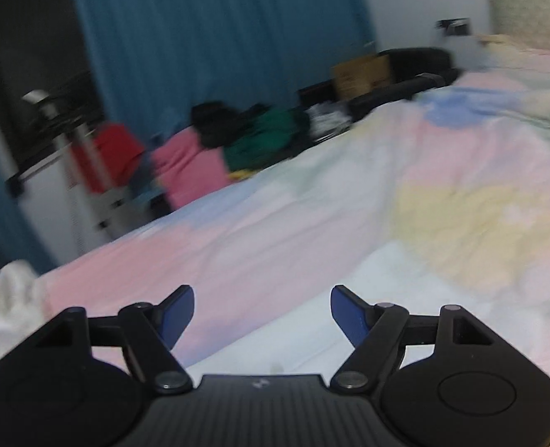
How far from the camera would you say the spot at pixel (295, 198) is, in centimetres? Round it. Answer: The spot at pixel (295, 198) lies at roughly 53cm from the camera.
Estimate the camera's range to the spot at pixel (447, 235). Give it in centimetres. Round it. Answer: Relative to the camera, the spot at pixel (447, 235) sits at a depth of 39cm.
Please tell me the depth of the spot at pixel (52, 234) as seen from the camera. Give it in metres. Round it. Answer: From the viewpoint of this photo, the spot at pixel (52, 234) is 1.56m away.
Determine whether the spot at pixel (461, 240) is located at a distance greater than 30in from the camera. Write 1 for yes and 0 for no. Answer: 0
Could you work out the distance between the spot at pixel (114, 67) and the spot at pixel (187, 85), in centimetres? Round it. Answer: The distance of the spot at pixel (114, 67) from the spot at pixel (187, 85) is about 40cm.
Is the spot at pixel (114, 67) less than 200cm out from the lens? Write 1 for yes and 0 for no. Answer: 1
